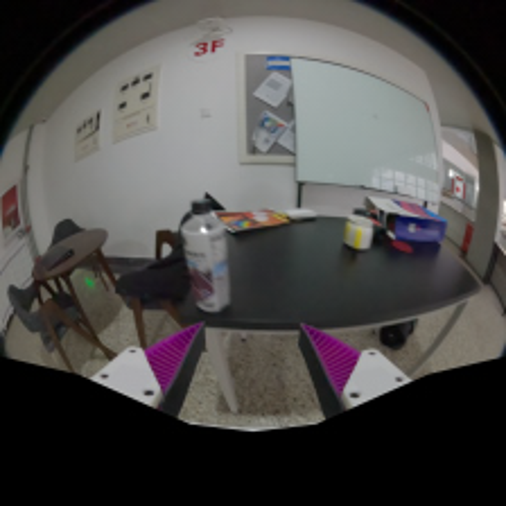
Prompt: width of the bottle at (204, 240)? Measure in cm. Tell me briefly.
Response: Measured across, the bottle at (204, 240) comes to 6.3 cm.

